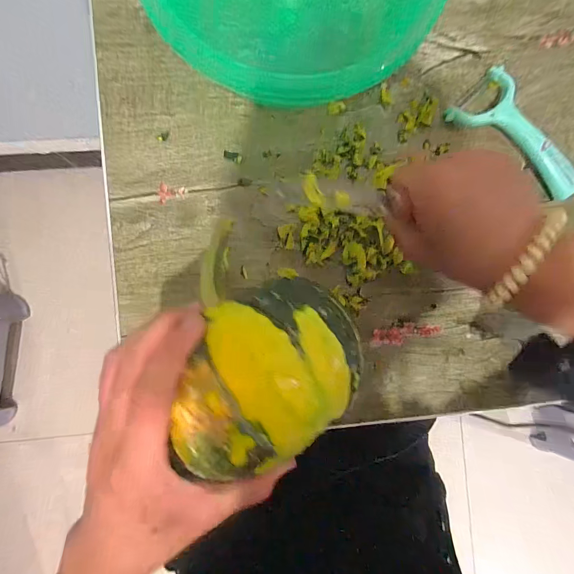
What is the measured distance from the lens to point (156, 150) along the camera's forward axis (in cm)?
30.8

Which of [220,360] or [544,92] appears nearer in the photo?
[220,360]

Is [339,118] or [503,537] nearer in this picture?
[339,118]

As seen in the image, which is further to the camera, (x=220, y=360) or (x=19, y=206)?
(x=19, y=206)

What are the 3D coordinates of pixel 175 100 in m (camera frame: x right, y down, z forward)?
(-0.104, -0.172, 0.310)

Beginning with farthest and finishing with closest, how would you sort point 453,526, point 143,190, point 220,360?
point 453,526 > point 143,190 > point 220,360

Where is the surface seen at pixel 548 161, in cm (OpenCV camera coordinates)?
(23.7, -11.3, 30.2)

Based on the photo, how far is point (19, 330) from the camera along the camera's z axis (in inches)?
39.20

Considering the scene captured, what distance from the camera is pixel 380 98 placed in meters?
0.32

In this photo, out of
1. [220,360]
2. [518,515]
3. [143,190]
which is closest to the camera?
[220,360]

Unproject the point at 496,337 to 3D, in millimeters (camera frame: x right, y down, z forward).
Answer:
(204, 49, 319)

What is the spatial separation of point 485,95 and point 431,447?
454 millimetres

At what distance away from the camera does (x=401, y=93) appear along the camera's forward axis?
1.054 ft

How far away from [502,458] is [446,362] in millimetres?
198

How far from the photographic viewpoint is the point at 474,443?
43.2 cm

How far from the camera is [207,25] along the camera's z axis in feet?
0.87

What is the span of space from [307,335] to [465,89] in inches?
12.26

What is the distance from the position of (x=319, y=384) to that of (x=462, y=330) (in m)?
0.21

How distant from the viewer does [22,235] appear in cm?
102.9

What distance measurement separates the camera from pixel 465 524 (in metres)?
0.42

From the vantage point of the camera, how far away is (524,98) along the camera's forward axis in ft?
1.09

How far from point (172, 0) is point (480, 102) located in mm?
285

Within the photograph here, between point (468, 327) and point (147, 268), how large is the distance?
310 millimetres
